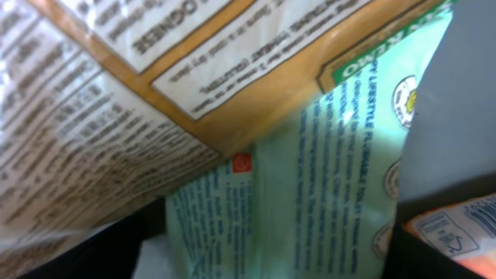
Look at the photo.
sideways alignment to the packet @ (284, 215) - Right 0.010 m.
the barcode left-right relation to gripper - Right.
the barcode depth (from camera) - 0.083 m.
